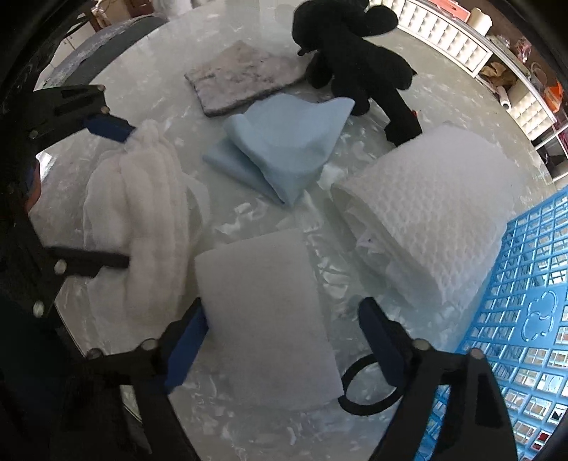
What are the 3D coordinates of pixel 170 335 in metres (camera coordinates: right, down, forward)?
(-0.046, 0.038, 0.073)

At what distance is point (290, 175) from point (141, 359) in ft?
0.35

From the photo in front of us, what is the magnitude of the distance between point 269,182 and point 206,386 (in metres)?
0.11

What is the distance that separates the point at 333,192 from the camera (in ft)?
0.35

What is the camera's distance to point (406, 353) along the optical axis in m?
0.06

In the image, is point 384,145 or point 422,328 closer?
point 422,328

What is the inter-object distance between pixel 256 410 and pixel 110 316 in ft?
0.32

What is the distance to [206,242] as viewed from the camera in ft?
0.34

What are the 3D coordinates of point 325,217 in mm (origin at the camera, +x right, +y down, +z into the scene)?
(20, -12, 107)

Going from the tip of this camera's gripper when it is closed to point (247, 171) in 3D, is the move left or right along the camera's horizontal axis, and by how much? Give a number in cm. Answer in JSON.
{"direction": "left", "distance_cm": 2.1}

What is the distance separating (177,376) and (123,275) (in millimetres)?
73

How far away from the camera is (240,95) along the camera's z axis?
122 mm

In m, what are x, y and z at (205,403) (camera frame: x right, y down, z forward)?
(-0.041, 0.084, 0.084)

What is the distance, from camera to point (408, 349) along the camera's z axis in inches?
2.44

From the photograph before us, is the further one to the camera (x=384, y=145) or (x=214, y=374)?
(x=384, y=145)

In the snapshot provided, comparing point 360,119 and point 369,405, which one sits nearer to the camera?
point 369,405

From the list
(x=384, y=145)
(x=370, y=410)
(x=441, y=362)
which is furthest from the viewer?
(x=384, y=145)

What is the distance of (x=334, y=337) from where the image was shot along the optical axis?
96 mm

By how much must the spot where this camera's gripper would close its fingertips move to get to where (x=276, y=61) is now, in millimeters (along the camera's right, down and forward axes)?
(-8, -181, 2)

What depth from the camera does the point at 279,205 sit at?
0.11 meters

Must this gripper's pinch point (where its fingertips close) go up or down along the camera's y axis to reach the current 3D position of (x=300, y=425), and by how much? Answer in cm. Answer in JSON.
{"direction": "down", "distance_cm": 5.9}

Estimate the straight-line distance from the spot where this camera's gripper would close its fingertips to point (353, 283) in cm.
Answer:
4.6

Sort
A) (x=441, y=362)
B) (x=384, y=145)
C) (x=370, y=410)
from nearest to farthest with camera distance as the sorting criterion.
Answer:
(x=441, y=362) → (x=370, y=410) → (x=384, y=145)

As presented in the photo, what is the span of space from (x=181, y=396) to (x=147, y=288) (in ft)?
0.20

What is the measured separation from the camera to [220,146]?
0.373 feet

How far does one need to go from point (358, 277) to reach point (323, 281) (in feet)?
0.06

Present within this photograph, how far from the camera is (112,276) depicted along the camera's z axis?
0.10 m
